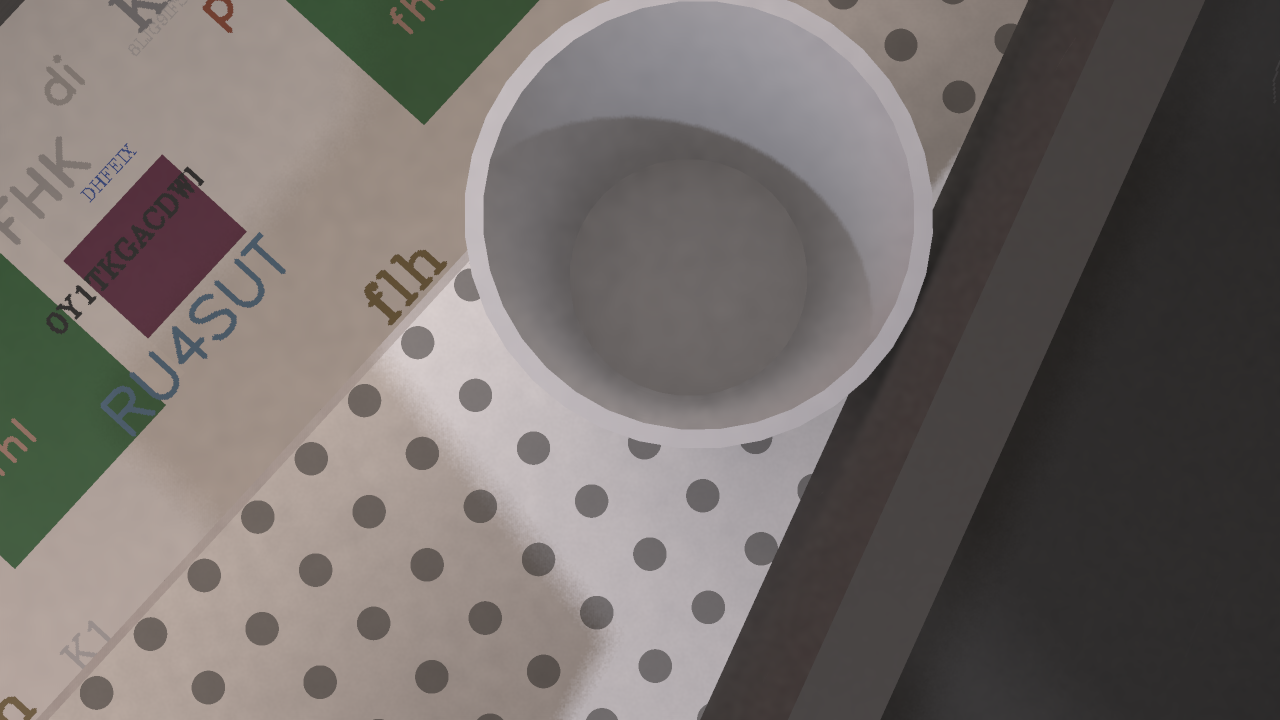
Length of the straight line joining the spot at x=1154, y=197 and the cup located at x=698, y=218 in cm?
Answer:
9.0cm
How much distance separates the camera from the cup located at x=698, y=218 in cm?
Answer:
54.9cm
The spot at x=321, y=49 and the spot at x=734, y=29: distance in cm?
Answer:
75.3cm
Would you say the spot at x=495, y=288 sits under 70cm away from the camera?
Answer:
yes
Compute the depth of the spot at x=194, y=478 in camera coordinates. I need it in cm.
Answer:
118.4cm
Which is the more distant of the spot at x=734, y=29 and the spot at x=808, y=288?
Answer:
the spot at x=808, y=288
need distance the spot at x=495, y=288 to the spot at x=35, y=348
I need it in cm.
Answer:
77.7cm
